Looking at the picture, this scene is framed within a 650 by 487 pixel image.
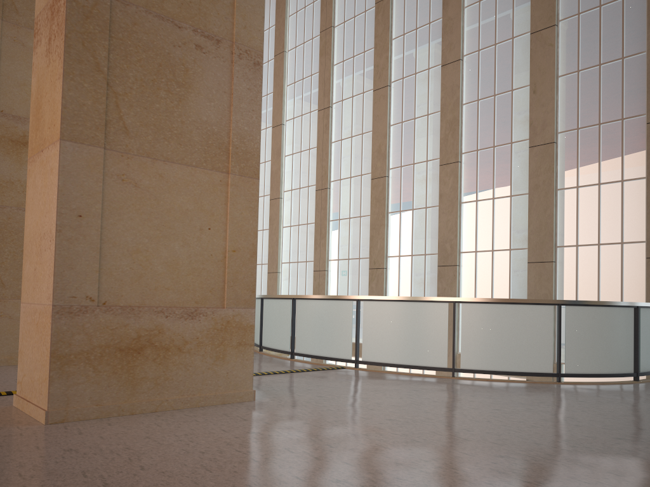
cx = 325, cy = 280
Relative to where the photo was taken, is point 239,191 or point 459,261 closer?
point 239,191

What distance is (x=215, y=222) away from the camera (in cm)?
849

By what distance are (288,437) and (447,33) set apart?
17245mm

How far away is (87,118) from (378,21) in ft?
57.8

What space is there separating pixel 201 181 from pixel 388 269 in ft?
44.5

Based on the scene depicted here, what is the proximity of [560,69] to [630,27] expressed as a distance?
200cm

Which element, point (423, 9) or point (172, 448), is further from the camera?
point (423, 9)

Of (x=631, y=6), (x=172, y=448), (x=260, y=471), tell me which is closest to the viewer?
(x=260, y=471)

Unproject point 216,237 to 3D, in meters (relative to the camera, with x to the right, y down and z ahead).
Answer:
(-1.64, -0.65, 8.50)

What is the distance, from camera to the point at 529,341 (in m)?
12.0

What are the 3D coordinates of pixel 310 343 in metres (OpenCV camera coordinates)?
(-0.39, 1.65, 14.71)

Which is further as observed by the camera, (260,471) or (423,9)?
(423,9)

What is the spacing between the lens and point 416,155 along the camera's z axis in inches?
805

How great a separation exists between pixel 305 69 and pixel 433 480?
23581 millimetres

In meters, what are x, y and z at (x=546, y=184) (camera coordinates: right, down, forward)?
(6.52, -2.83, 16.52)

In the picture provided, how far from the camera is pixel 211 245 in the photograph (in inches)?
332

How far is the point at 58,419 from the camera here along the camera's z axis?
691cm

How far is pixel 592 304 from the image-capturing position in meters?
12.0

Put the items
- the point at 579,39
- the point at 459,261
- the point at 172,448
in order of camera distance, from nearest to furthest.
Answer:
the point at 172,448 < the point at 579,39 < the point at 459,261

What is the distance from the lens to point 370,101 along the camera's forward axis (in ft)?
73.3

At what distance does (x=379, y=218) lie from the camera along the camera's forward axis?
2146 cm

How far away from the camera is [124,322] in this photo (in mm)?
7510

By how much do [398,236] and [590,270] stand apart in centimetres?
714
